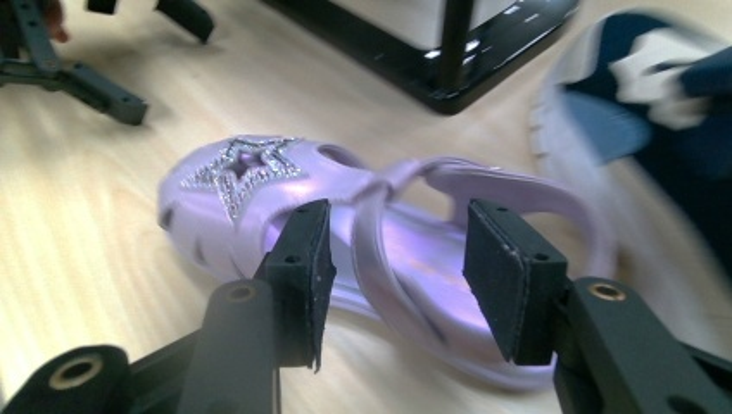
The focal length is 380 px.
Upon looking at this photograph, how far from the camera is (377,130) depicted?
0.215m

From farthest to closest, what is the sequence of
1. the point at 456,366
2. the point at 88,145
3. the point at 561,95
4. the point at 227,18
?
1. the point at 227,18
2. the point at 88,145
3. the point at 561,95
4. the point at 456,366

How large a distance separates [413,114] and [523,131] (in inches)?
2.46

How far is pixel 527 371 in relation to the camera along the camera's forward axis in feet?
0.407

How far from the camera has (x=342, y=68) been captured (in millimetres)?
250

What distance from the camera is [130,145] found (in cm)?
22.1

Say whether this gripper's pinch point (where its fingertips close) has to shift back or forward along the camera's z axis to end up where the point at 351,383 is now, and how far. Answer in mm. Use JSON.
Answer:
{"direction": "forward", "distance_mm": 29}

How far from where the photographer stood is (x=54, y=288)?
17.1cm

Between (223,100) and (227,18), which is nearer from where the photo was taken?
(223,100)

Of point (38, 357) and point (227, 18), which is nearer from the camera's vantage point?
point (38, 357)

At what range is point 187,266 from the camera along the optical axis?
173mm

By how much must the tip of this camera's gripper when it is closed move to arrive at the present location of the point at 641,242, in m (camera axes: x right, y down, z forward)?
(0.093, 0.007, 0.025)

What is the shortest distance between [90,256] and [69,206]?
0.039m

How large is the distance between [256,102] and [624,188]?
0.659ft

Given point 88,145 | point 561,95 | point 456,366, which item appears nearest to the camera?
point 456,366

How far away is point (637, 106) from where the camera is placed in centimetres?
13.7

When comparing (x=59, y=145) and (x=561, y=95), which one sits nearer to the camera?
(x=561, y=95)

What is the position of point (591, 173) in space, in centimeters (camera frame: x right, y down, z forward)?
(9.8, -1.4, 16.1)

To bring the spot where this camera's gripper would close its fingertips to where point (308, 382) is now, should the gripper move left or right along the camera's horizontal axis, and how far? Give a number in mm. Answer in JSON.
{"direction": "left", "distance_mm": 31}

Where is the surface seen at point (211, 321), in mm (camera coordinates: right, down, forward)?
(-25, 19, 61)

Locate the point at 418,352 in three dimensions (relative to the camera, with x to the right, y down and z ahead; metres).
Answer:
(0.021, 0.057, 0.146)

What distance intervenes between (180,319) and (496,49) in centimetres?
22.9

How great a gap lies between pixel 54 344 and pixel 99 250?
0.044 m

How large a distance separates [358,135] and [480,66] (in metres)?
0.085

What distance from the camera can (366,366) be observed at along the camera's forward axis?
14.4 cm

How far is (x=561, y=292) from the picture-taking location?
2.77 inches

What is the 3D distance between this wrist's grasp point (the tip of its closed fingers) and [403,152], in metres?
0.100
